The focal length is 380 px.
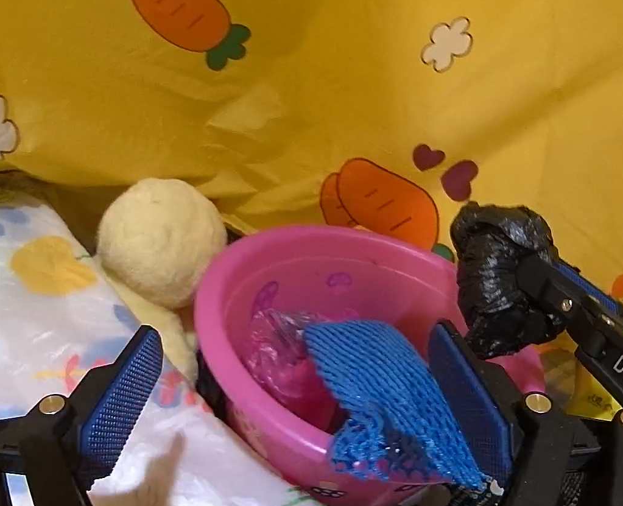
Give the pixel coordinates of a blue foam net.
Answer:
(379, 410)

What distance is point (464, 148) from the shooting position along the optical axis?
36.8cm

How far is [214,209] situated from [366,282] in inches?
7.12

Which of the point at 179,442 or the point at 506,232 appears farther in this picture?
the point at 179,442

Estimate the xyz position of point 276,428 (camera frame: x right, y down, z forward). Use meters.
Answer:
(-0.014, 0.075, 0.146)

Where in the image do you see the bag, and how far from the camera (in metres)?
[500,282], 0.169 metres

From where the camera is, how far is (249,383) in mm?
162

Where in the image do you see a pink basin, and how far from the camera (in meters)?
[267, 428], 0.147 meters

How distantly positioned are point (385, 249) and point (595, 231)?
0.24m

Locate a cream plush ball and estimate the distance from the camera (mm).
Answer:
(160, 251), 330 mm

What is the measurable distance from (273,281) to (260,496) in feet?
0.57

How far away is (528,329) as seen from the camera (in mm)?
175

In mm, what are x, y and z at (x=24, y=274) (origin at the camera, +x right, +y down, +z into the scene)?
(-229, 21, 232)

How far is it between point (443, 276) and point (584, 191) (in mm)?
189

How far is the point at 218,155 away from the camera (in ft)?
1.63

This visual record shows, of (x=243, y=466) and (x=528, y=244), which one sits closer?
(x=528, y=244)

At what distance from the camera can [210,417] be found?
0.21m

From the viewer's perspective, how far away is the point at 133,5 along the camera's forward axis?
1.001 feet

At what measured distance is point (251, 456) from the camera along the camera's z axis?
19.5 cm

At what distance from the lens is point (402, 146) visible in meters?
0.39

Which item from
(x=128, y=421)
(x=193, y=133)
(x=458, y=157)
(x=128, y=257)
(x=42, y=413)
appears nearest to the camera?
(x=42, y=413)

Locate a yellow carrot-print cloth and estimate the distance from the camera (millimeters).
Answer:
[300,56], 444 millimeters
